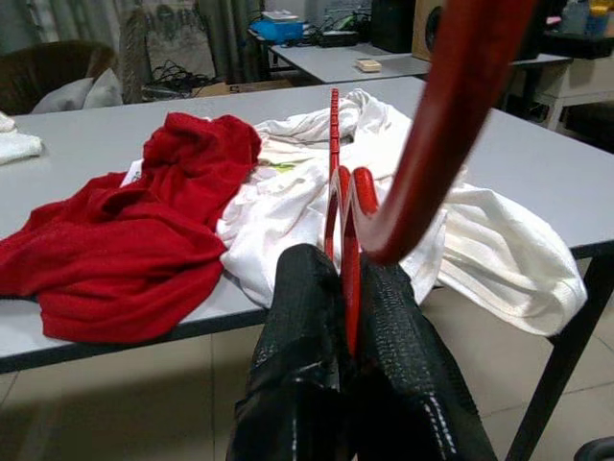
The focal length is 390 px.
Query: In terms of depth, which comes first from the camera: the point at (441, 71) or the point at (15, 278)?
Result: the point at (441, 71)
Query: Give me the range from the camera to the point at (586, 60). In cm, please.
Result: 97.4 cm
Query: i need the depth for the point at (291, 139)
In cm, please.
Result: 52.5 cm
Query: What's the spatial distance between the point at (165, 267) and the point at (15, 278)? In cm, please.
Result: 11.2 cm
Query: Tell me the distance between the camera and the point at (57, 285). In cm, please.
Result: 26.8 cm
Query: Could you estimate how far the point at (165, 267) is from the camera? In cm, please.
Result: 27.4 cm
